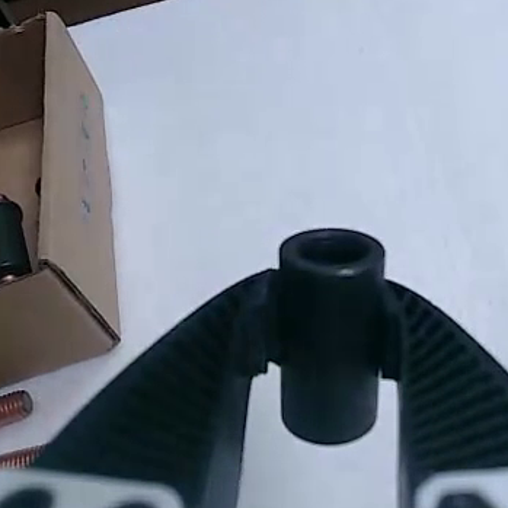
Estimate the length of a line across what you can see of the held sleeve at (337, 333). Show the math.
True size ≈ 4.1 cm
Edge pixels: (333, 445), (342, 229)
Size in pixels = √((342 − 333)² + (445 − 229)²) = 216 px
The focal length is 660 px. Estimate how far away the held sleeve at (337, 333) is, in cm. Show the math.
Distance = focal length × true size / size in pixels = 660 × 4.1 / 216 = 12.5 cm
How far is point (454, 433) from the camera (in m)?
0.09
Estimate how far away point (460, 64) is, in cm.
28.4
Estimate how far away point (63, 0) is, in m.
0.91
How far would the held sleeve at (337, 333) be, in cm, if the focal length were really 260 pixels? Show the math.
Distance = focal length × true size / size in pixels = 260 × 4.1 / 216 = 4.9 cm
